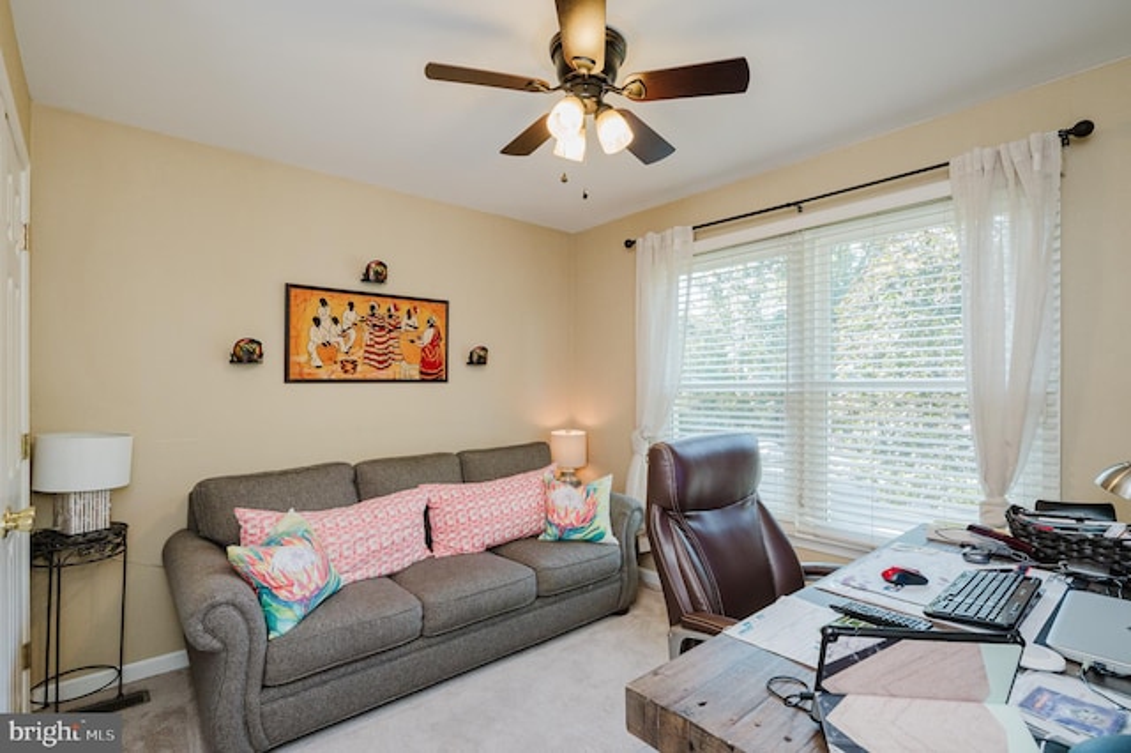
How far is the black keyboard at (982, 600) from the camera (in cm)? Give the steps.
Edges: (924, 613), (1041, 580)
Real span: about 28.5 cm
Span in the image = sqrt((1041 - 924)^2 + (613 - 580)^2) = 122 px
Focal length: about 540 px
Distance = focal length * real span / span in the image = 540 * 28.5 / 122 = 126.1 cm
